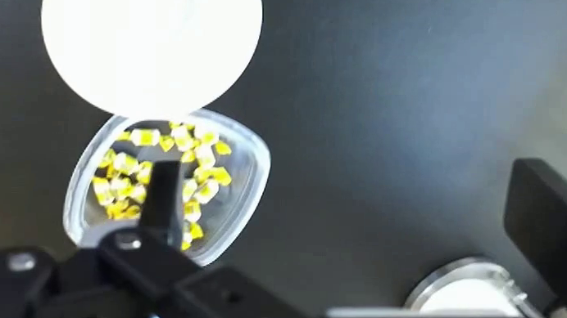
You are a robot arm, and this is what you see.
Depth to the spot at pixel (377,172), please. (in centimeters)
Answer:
69.7
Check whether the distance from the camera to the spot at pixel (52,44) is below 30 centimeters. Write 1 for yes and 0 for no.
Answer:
0
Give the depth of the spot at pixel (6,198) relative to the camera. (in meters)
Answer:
0.551
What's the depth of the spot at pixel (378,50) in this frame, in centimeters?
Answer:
61.3
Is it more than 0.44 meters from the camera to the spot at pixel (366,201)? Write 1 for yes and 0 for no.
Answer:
1
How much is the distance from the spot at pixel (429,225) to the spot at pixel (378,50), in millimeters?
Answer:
265
